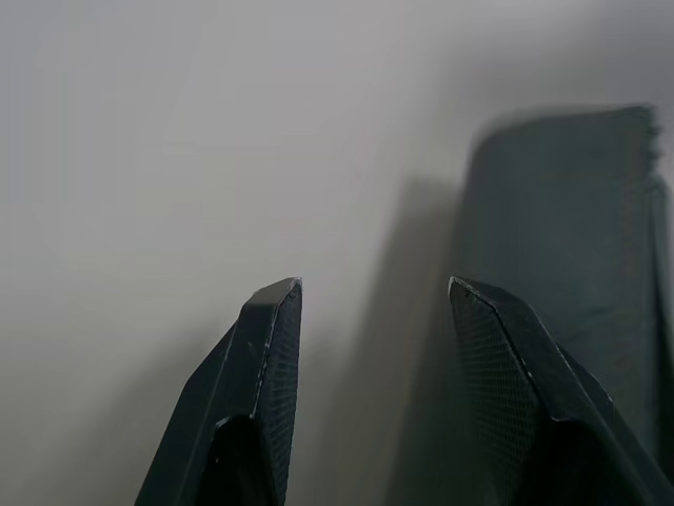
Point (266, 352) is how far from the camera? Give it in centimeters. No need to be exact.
7 cm from the camera.
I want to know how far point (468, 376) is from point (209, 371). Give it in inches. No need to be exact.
Estimated: 2 in.
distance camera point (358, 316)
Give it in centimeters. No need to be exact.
About 13 cm.
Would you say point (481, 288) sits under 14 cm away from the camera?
yep
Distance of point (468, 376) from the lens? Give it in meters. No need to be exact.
Close to 0.09 m.
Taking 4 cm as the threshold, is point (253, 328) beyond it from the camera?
yep
